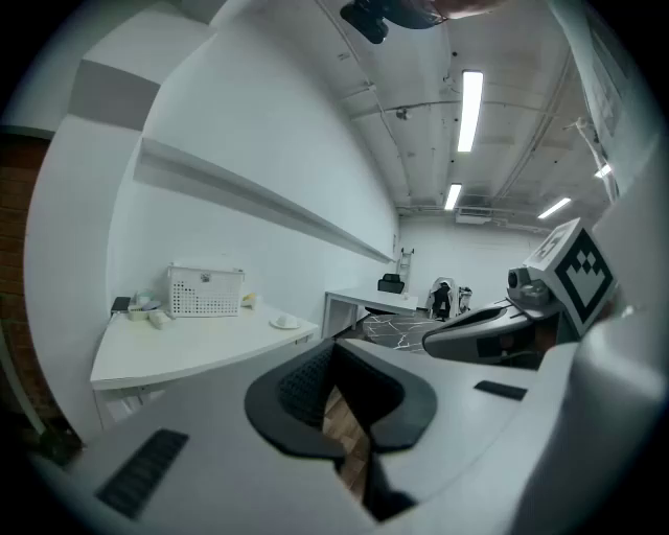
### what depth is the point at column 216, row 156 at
0.58m

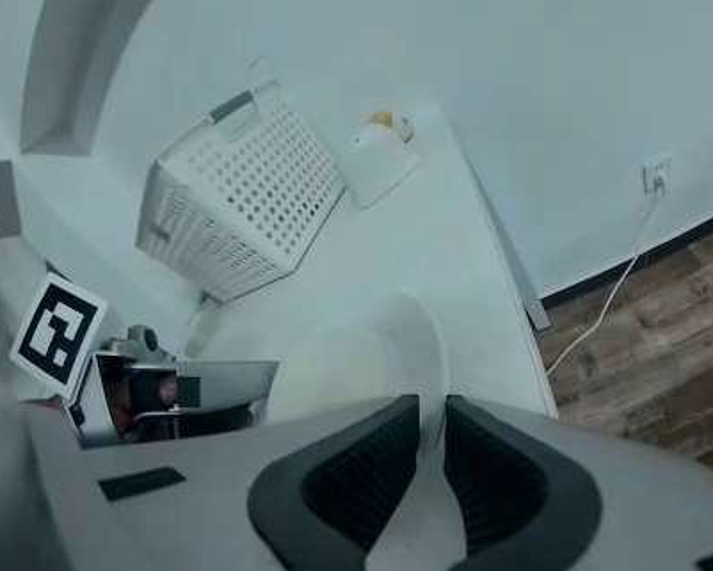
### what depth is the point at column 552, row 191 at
0.45m

